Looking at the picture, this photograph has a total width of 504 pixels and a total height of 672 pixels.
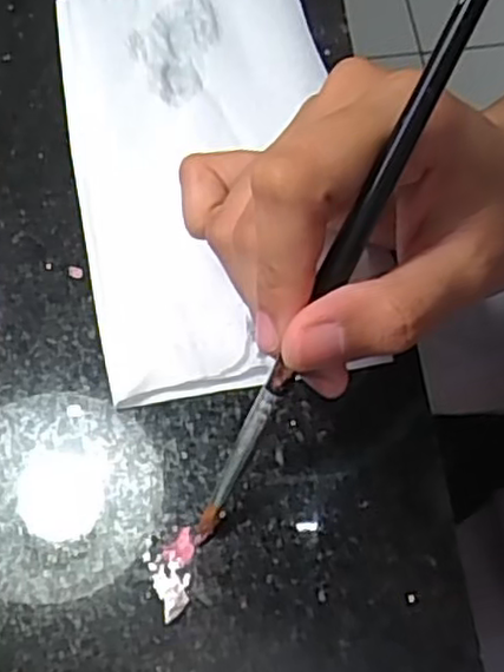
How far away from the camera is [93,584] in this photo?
22.0 centimetres

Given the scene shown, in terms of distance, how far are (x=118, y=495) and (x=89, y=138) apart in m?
0.13

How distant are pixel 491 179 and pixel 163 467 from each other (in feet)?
0.40

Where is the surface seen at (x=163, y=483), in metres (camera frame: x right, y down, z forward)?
(-0.026, 0.043, 0.230)

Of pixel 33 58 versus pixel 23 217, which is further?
pixel 33 58

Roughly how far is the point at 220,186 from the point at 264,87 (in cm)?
7.6

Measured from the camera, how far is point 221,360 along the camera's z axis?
0.24 metres

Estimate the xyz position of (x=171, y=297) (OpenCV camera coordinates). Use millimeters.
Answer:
(-26, -12, 249)

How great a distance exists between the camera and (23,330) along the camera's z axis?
0.816 feet

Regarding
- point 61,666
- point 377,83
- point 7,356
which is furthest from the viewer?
point 7,356

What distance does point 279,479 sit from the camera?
9.08 inches

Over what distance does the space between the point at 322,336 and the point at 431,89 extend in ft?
0.20

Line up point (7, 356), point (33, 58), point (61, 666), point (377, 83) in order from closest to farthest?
point (377, 83) < point (61, 666) < point (7, 356) < point (33, 58)

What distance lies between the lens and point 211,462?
0.23 m

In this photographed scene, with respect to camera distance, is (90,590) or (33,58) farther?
(33,58)

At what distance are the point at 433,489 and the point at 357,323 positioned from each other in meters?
0.07

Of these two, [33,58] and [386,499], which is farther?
[33,58]

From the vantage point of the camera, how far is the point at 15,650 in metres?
0.21

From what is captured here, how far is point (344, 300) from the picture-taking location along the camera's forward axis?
0.606ft

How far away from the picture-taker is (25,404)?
0.784ft

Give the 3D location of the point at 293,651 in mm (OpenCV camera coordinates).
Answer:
(10, 82, 213)

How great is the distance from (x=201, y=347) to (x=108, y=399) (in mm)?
33

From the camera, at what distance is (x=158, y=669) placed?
212mm
